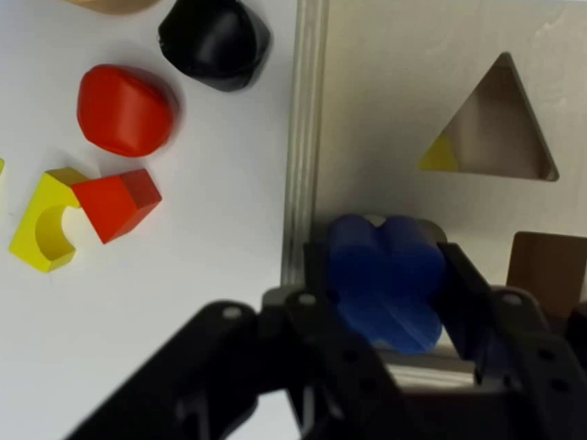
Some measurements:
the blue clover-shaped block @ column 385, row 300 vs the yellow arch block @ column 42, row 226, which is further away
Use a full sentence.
From the camera's viewpoint, the farther of the blue clover-shaped block @ column 385, row 300 and the yellow arch block @ column 42, row 226 is the yellow arch block.
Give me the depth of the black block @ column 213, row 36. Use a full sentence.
From the lens, the black block @ column 213, row 36 is about 26.5 centimetres away.
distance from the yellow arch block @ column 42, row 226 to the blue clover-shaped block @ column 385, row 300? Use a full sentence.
The actual distance between the yellow arch block @ column 42, row 226 and the blue clover-shaped block @ column 385, row 300 is close to 25.7 centimetres.
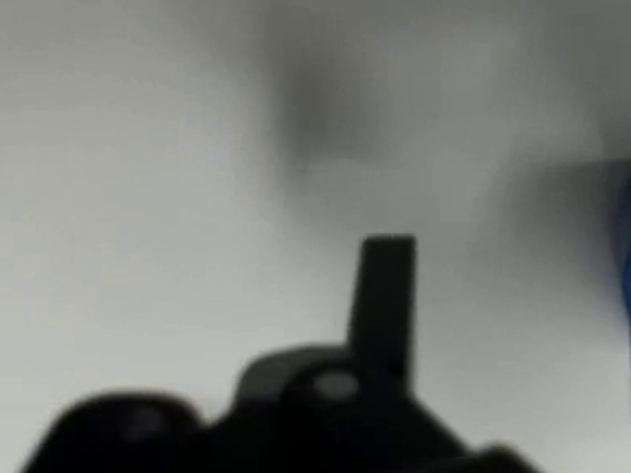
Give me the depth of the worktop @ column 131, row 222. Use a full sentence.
From the lens, the worktop @ column 131, row 222 is about 21.7 centimetres away.
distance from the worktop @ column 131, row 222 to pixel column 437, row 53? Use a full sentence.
The actual distance between the worktop @ column 131, row 222 and pixel column 437, row 53 is close to 6.3 centimetres.
